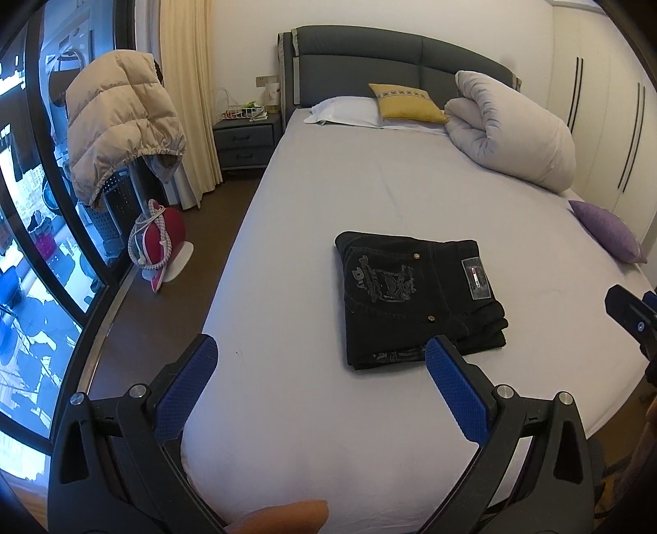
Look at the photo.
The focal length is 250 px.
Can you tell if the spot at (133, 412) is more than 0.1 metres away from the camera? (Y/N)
N.
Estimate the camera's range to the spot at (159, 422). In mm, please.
Close to 57 millimetres.
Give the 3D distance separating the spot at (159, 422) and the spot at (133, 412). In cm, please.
That's roughly 1.0 centimetres.
